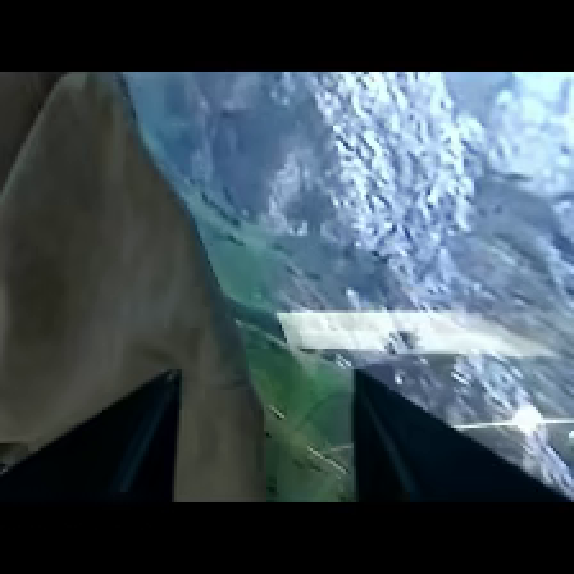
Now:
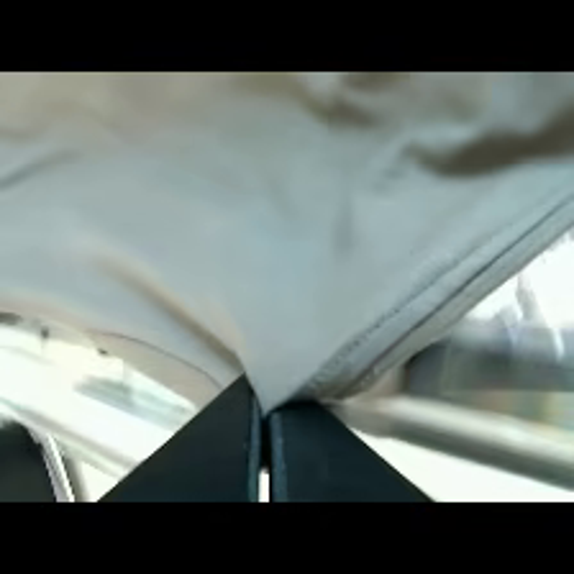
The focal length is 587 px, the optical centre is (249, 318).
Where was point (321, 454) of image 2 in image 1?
on the gripper
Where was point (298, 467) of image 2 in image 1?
on the gripper
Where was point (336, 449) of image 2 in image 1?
on the gripper
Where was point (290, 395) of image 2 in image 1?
on the gripper
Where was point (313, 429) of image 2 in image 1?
on the gripper
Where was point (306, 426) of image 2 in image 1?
on the gripper
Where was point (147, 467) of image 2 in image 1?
on the gripper
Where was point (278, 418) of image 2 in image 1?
on the gripper
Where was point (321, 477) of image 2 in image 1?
on the gripper
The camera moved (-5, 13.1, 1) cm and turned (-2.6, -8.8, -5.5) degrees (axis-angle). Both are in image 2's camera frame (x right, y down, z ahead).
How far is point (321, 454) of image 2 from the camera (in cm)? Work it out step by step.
Same point in image 1: it moves with the camera, so can't triangulate
Estimated depth ≈ 11.3 cm
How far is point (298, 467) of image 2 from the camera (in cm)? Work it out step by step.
Same point in image 1: it moves with the camera, so can't triangulate
Estimated depth ≈ 11.1 cm
